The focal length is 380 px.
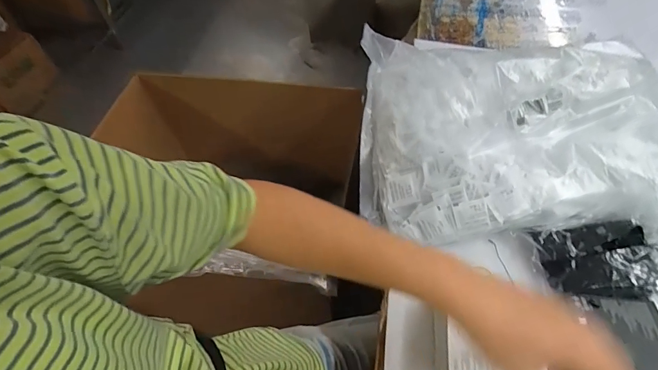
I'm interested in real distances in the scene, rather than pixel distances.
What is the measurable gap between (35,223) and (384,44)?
0.574 meters

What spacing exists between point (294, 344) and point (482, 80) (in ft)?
1.522

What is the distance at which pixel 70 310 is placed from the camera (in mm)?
207

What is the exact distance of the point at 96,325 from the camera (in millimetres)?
224

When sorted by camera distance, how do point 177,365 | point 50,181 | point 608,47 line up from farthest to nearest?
point 608,47, point 177,365, point 50,181

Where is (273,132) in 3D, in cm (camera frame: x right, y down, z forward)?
(-15.5, -14.9, 108.0)

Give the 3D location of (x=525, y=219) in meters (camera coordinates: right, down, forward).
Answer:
(0.235, 0.041, 0.444)

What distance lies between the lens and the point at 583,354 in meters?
0.246

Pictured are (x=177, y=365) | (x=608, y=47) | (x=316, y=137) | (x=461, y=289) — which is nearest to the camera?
(x=461, y=289)

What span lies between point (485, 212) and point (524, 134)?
0.130 m

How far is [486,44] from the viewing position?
75.6cm

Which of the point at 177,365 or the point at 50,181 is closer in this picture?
the point at 50,181

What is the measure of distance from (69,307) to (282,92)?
2.781 feet

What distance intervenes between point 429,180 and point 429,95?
14.2 cm

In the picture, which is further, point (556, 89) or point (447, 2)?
point (447, 2)

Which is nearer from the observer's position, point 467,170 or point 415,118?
point 467,170

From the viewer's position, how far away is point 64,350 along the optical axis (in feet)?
0.624

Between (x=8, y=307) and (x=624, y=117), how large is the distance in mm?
650

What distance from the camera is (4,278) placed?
16.9cm

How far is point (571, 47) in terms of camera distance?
62.1 centimetres

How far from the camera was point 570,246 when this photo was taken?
0.428m

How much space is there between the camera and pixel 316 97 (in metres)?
0.986

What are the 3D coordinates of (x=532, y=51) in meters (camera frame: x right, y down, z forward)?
(0.329, -0.214, 0.601)
